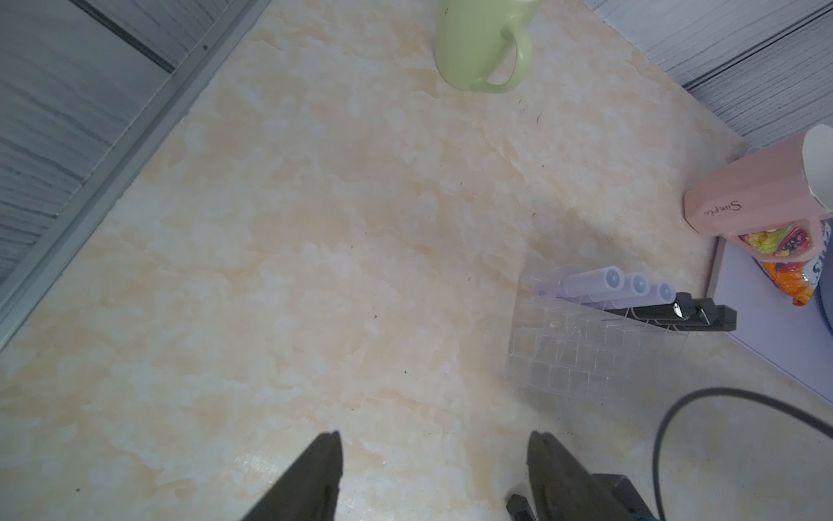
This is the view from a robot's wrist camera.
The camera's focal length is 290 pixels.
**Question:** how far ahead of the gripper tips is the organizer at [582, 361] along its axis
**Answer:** Roughly 16.9 centimetres

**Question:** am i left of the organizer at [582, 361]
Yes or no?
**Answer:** Yes

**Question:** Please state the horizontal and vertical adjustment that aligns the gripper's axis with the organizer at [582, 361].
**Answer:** Right: 16.0 centimetres, then down: 12.2 centimetres

